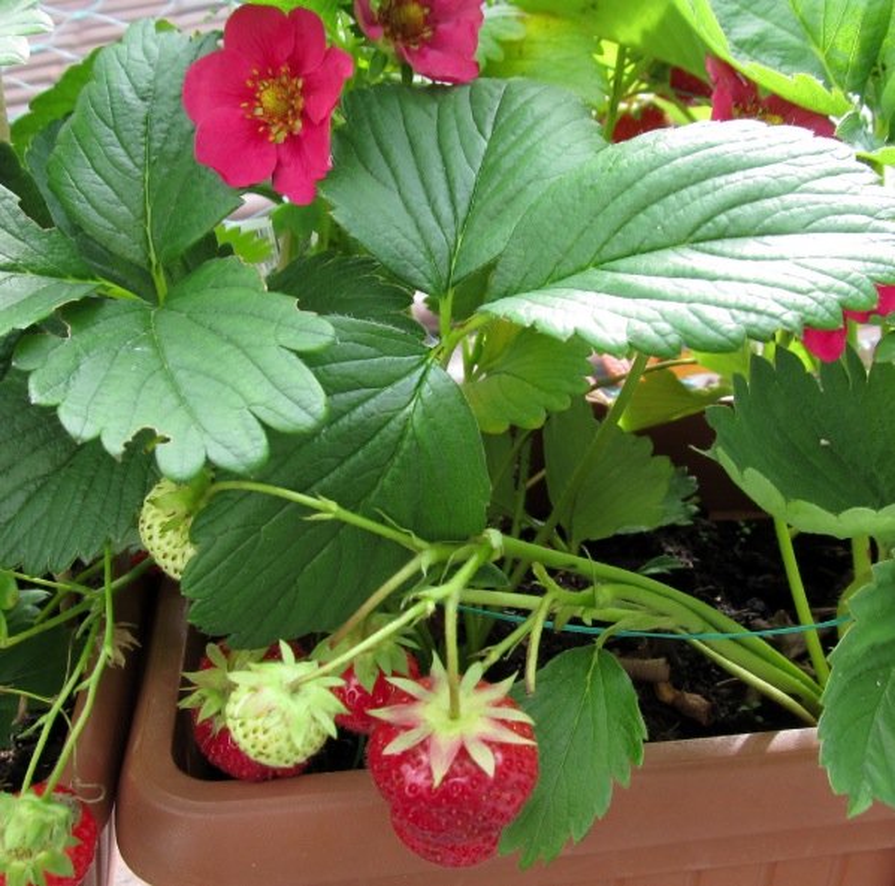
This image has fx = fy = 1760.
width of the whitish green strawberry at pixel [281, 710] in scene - 0.02 m
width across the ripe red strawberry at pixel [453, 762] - 0.03 m
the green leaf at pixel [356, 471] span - 0.08 m
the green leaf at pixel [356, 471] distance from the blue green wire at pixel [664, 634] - 0.10 m
